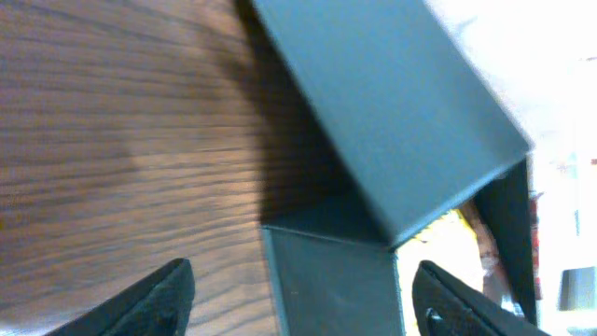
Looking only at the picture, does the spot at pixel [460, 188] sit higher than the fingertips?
yes
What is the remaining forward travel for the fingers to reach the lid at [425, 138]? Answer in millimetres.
61 mm
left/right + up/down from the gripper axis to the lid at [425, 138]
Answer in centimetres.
5.9 cm to the right and 2.3 cm up
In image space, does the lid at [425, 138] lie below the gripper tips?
no
